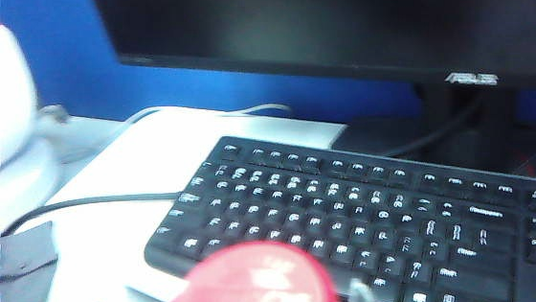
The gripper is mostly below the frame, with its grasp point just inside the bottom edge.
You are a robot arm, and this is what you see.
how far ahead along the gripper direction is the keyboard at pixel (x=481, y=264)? 15.4 cm
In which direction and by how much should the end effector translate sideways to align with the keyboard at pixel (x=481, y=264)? 12.6 cm to the right
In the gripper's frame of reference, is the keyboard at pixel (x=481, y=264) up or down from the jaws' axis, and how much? 16.2 cm down
